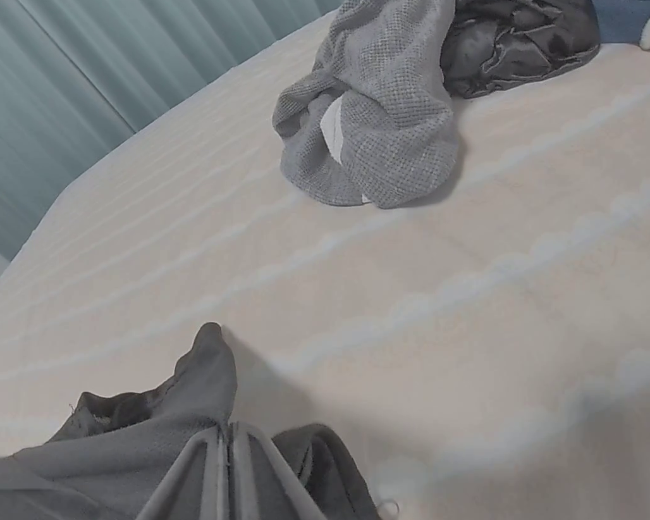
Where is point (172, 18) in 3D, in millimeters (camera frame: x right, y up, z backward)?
(-525, 951, -1000)

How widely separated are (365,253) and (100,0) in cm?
146.4

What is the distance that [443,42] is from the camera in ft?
0.92

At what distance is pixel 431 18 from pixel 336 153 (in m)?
0.13

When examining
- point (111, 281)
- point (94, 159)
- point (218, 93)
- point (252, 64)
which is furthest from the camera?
point (94, 159)

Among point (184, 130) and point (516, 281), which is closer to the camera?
point (516, 281)

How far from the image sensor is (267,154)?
0.38m

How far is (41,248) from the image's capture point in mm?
640

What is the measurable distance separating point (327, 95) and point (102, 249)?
0.39m

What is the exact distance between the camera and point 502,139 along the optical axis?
0.24 m

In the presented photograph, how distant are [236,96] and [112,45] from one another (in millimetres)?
914

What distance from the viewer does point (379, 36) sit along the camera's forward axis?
0.23 m

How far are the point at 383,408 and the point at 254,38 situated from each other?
1.38m

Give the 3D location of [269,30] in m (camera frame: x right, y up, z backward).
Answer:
(-0.163, 0.897, -1.123)

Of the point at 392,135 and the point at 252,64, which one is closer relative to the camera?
the point at 392,135

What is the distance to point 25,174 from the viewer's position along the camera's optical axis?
4.243 feet

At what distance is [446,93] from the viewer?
27.0 centimetres

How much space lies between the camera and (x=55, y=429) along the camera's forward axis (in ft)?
0.68

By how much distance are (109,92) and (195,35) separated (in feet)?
1.56

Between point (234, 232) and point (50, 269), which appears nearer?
point (234, 232)

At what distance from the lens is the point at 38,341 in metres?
0.32

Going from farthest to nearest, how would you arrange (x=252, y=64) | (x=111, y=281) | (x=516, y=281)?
(x=252, y=64)
(x=111, y=281)
(x=516, y=281)

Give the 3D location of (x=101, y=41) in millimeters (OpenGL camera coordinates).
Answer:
(-849, 926, -976)
